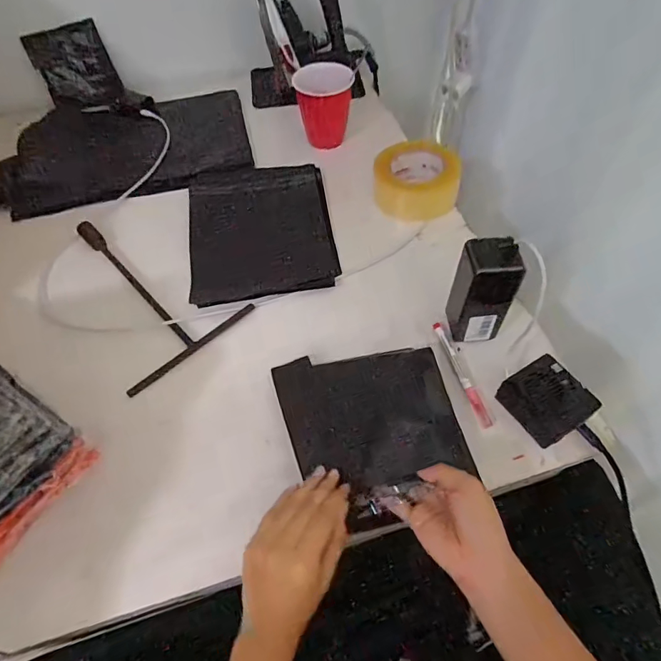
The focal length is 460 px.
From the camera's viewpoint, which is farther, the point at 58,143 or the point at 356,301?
the point at 58,143

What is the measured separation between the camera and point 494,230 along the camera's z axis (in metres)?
0.860

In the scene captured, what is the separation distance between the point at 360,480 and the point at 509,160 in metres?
0.629

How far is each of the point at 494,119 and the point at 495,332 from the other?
46.5 centimetres

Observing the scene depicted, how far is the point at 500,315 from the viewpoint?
510 millimetres

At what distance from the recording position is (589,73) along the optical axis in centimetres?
62.8

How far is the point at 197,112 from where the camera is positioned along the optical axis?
84.9cm

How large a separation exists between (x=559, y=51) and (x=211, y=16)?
636 millimetres

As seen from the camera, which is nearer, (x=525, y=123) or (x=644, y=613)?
(x=644, y=613)

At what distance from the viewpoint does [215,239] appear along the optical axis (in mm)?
655

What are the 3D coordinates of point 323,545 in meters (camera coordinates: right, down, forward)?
(-0.006, 0.174, 0.372)

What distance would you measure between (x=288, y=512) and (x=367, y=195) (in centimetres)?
48.9

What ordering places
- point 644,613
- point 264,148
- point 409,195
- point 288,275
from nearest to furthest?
point 644,613 → point 288,275 → point 409,195 → point 264,148

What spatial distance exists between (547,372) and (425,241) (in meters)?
0.261

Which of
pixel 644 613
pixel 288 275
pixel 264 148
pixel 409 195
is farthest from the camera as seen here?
pixel 264 148

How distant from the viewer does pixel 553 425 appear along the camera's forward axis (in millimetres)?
479

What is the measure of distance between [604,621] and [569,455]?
0.169 m

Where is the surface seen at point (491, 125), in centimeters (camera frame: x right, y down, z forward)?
(28.3, -36.1, 80.6)

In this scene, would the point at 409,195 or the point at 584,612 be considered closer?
the point at 584,612

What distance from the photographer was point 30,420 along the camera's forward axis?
0.380 meters

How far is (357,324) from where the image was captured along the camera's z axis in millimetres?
595

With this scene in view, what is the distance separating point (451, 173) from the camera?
2.241ft

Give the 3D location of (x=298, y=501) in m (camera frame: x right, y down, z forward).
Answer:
(-0.027, 0.146, 0.392)
